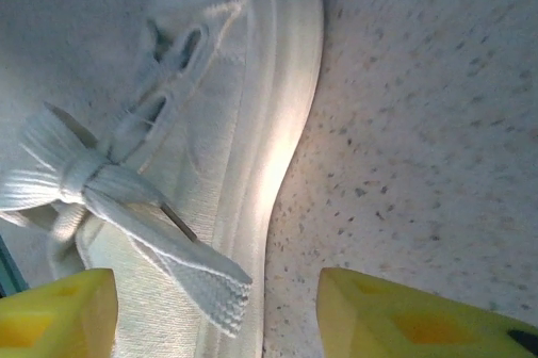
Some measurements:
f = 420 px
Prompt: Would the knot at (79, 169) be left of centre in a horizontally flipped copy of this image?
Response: No.

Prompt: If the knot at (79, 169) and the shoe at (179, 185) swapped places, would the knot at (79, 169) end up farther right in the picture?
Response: Yes.

